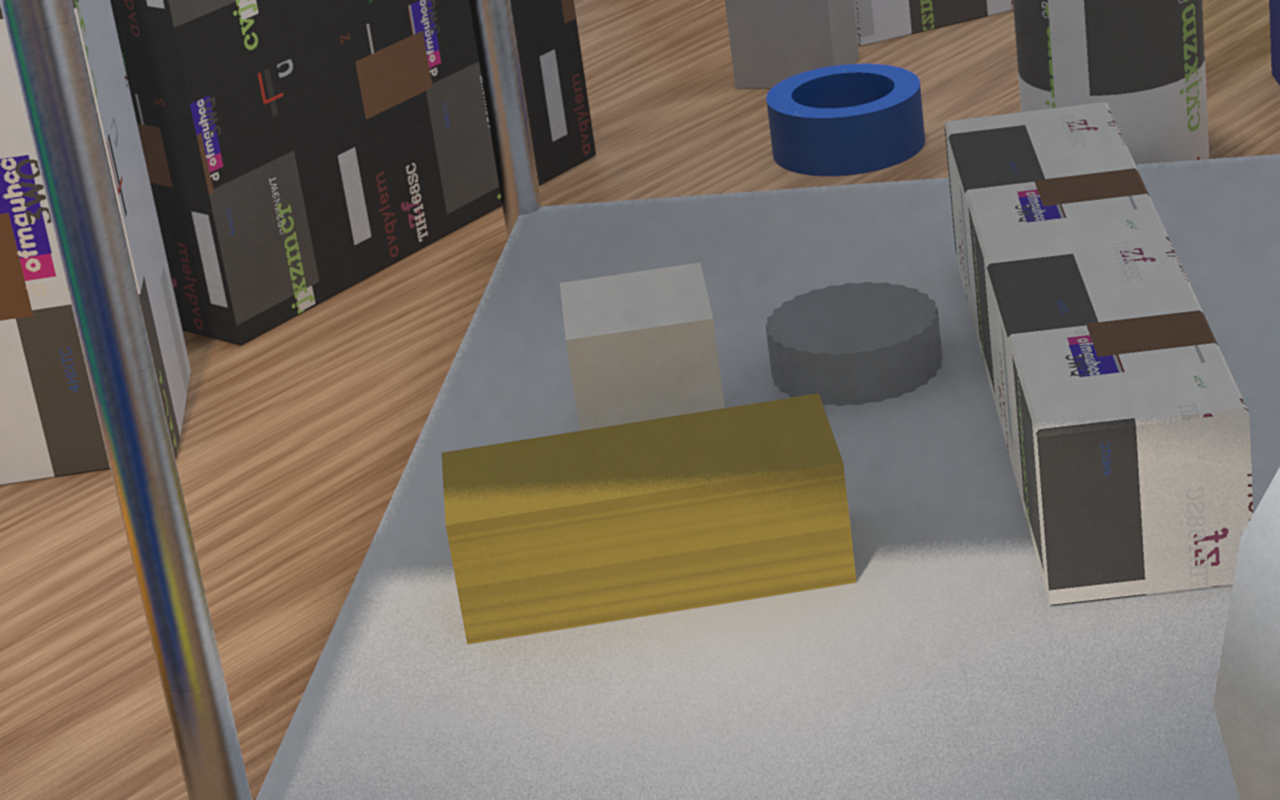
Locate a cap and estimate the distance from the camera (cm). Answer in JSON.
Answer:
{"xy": [854, 343], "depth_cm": 66.8}

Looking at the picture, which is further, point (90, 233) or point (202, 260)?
point (202, 260)

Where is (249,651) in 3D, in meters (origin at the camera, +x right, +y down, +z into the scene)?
(-0.088, 0.057, 0.632)

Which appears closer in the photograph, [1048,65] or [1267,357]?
[1267,357]

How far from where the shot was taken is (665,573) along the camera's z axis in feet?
1.93

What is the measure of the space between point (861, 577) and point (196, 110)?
264 millimetres

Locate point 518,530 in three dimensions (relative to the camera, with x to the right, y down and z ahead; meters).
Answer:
(-0.025, 0.027, 0.580)

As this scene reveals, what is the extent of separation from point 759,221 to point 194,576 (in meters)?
0.31

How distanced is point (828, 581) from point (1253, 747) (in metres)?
0.24

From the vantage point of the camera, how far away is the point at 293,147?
0.79 m

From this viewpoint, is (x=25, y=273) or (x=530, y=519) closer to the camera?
(x=530, y=519)

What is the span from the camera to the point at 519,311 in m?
0.75

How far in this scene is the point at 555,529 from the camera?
580 mm

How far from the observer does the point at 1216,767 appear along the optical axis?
514 mm

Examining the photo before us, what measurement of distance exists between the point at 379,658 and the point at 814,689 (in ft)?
0.31

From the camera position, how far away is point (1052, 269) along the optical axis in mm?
627

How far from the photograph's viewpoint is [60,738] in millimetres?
609

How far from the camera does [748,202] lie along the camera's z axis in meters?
0.80

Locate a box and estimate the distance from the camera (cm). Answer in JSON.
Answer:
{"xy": [1097, 359], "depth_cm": 58.2}
